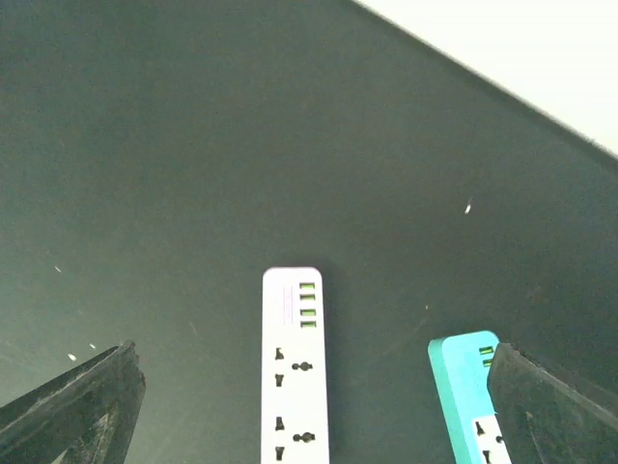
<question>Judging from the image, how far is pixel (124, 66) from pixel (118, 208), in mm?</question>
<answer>174 millimetres</answer>
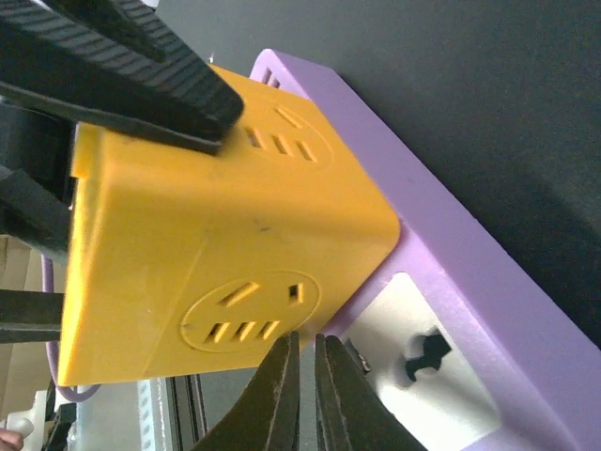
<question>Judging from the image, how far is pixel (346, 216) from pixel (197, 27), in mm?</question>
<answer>323 millimetres</answer>
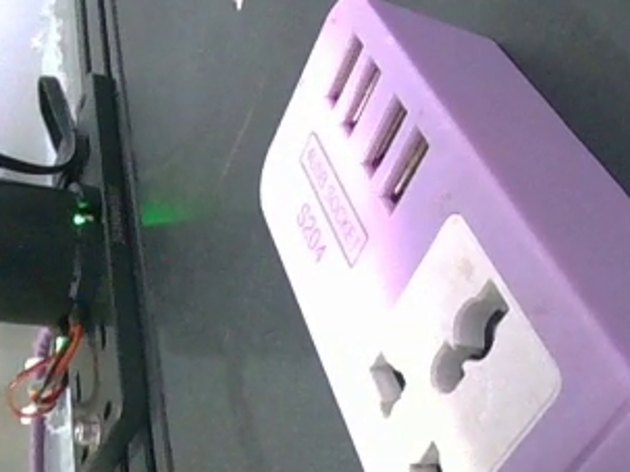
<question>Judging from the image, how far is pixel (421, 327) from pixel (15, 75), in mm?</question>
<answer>668 millimetres</answer>
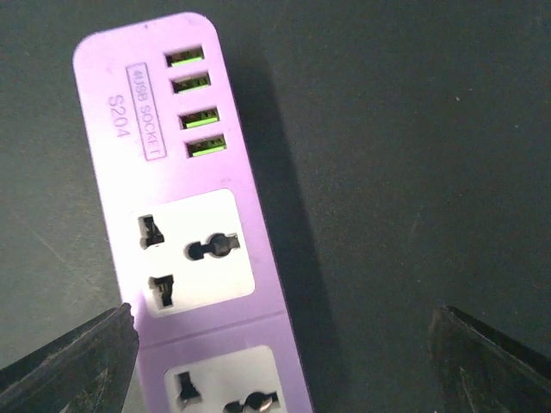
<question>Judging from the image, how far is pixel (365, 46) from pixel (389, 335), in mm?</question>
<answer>119 millimetres</answer>
